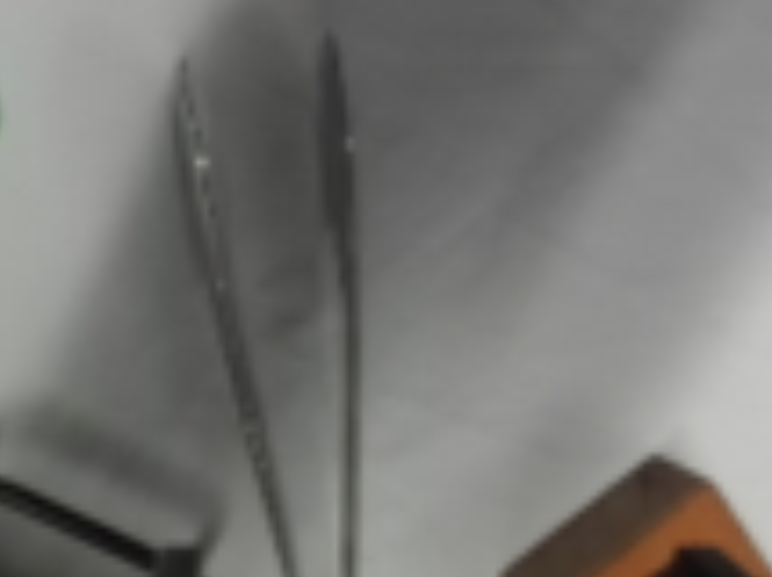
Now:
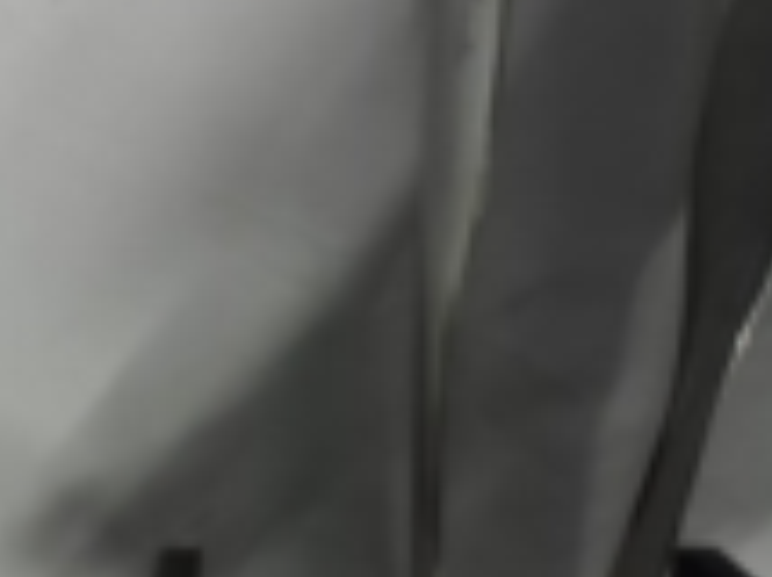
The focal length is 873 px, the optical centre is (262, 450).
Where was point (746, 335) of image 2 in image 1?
[377, 275]
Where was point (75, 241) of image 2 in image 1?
[46, 300]
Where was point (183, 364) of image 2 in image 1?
[110, 347]
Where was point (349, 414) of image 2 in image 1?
[196, 354]
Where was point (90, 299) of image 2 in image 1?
[59, 325]
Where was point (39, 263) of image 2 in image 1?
[31, 314]
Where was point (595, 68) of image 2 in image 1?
[268, 170]
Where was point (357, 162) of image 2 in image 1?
[169, 235]
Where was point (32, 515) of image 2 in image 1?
[53, 437]
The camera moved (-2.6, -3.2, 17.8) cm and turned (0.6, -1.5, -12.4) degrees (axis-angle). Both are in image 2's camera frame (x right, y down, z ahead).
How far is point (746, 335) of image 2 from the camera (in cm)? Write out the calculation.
In image 1: (377, 275)
Lens distortion: small
Corrected for the turn = (377, 275) rotated by (-0.6, 1.5, 12.4) degrees = (434, 315)
Parallax in x = 434 − 746 = -312 px
Pixels from centre = 434 − 262 = 172 px
Depth = (focal length × move right − pixels from centre × move ahead) ÷ parallax = (873 × (-2.6) − 172 × 17.8) ÷ (-312) = (-2269.8 − 3061.6) ÷ (-312) = -5331.4 ÷ (-312) = 17.1 cm
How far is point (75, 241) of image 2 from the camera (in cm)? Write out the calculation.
In image 1: (46, 300)
Lens distortion: small
Corrected for the turn = (46, 300) rotated by (-0.6, 1.5, 12.4) degrees = (106, 270)
Parallax in x = 106 − 75 = 31 px
Pixels from centre = 106 − 262 = -156 px
Depth = (focal length × move right − pixels from centre × move ahead) ÷ parallax = (873 × (-2.6) − (-156) × 17.8) ÷ 31 = (-2269.8 − (-2776.8)) ÷ 31 = 507 ÷ 31 = 16.4 cm
